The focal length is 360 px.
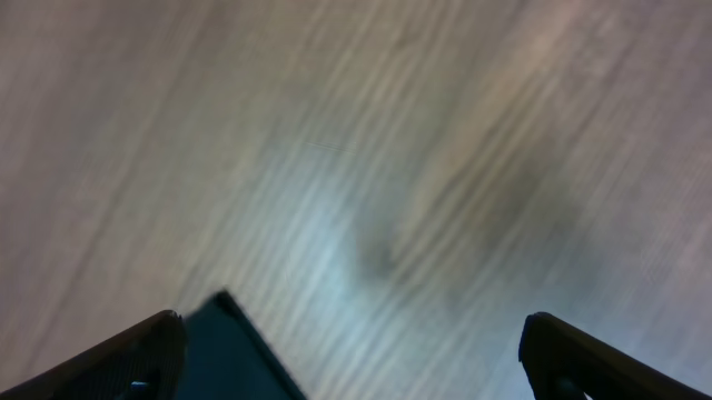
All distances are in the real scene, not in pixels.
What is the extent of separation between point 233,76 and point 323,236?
0.14 metres

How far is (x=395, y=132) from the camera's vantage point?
0.821 feet

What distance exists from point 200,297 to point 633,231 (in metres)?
0.30

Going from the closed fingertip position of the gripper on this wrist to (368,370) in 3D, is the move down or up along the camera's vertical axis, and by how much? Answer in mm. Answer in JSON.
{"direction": "down", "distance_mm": 84}

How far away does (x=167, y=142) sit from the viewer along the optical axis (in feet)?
0.90

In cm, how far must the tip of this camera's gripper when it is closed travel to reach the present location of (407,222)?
15.8

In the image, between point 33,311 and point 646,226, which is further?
point 33,311

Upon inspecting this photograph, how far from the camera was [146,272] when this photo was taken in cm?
27.4

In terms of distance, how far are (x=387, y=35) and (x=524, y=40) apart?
0.302 feet

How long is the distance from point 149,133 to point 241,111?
7.7 cm

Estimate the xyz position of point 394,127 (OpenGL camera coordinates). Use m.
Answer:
(0.029, 0.050, -0.251)

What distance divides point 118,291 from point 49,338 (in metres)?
0.07

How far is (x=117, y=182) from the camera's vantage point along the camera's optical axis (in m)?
0.28

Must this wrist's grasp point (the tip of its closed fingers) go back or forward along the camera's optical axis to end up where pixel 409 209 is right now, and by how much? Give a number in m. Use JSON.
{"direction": "forward", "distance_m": 0.153}

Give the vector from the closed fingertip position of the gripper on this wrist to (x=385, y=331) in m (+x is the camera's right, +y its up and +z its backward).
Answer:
(0.023, -0.057, -0.153)

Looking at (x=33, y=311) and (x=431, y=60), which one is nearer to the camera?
(x=431, y=60)

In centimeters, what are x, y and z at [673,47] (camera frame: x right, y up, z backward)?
(20.4, 9.6, -22.7)

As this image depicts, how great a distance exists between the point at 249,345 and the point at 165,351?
191mm

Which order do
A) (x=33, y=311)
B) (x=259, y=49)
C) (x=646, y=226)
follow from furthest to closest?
(x=33, y=311) > (x=259, y=49) > (x=646, y=226)

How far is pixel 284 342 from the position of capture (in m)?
0.26

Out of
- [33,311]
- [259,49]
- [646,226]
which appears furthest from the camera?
[33,311]

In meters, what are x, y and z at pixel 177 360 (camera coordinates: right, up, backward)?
(-0.045, -0.042, -0.092)

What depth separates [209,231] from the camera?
0.27 m

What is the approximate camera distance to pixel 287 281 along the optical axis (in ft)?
0.85

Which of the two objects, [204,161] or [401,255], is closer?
[401,255]

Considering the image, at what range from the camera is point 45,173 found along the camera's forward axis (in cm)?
28.9

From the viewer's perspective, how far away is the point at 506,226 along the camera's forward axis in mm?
239
